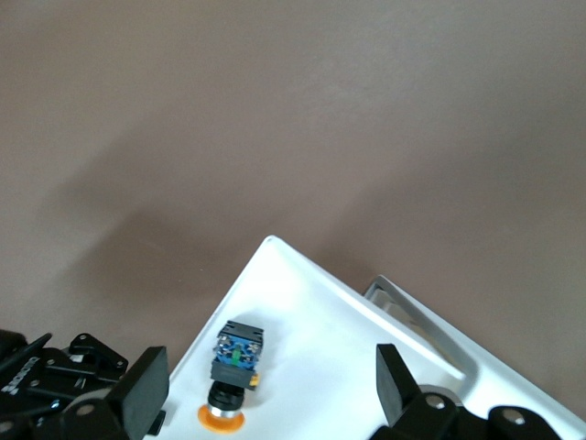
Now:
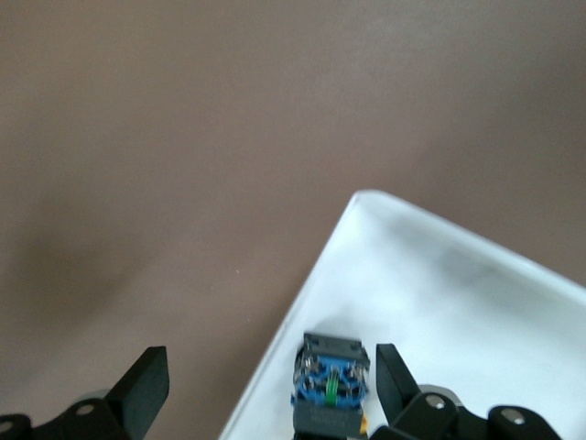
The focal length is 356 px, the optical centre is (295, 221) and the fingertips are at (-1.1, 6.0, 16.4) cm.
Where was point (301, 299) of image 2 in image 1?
[227, 299]
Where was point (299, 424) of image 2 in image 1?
[214, 376]
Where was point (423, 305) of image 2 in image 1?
[305, 312]
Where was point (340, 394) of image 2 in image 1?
[241, 359]
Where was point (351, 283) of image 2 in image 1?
[262, 292]
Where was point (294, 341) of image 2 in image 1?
[220, 324]
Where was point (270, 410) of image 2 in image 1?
[200, 368]
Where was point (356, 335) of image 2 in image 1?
[261, 326]
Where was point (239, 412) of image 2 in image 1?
[179, 368]
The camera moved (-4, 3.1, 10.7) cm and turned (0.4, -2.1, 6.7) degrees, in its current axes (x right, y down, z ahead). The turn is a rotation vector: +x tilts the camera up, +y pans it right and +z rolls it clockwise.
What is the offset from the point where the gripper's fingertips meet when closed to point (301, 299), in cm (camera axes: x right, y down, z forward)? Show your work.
Same point in image 1: (227, 299)
Lens distortion: small
Without the rotation = (227, 299) rotated by (-0.4, 2.1, -6.7) degrees = (250, 308)
Shift in x = 250 - 301 = -51 px
Pixels from centre = 250 - 295 = -45 px
Depth = (focal length · move right - pixels from centre · move ahead) / shift = (356 · (-4) - (-45) · 10.7) / (-51) = (-1424 - (-481.5)) / (-51) = -942.5 / (-51) = 18.5 cm
Right of the camera = (x - centre x) · depth / focal length = (301 - 295) · 18.5 / 356 = 0.3 cm
Down from the camera = (y - centre y) · depth / focal length = (299 - 221) · 18.5 / 356 = 4.1 cm
From the fingertips = (right, down, depth) - fingertips = (0.3, 4.1, 18.5) - (-1.1, 6.0, 16.4) = (1.4, -1.9, 2.1) cm
Between the fingers? no
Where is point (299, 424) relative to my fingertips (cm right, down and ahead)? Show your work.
Same point in image 1: (214, 376)
Lens distortion: small
Without the rotation = (214, 376) rotated by (-0.4, 2.1, -6.7) degrees = (246, 386)
Shift in x = 246 - 299 = -53 px
Pixels from centre = 246 - 295 = -49 px
Depth = (focal length · move right - pixels from centre · move ahead) / shift = (356 · (-4) - (-49) · 10.7) / (-53) = (-1424 - (-524.3)) / (-53) = -899.7 / (-53) = 17.0 cm
Right of the camera ≈ 0.2 cm
Down from the camera ≈ 9.9 cm
From the fingertips = (right, down, depth) - fingertips = (0.2, 9.9, 17.0) - (-1.1, 6.0, 16.4) = (1.3, 3.9, 0.6) cm
Between the fingers? no
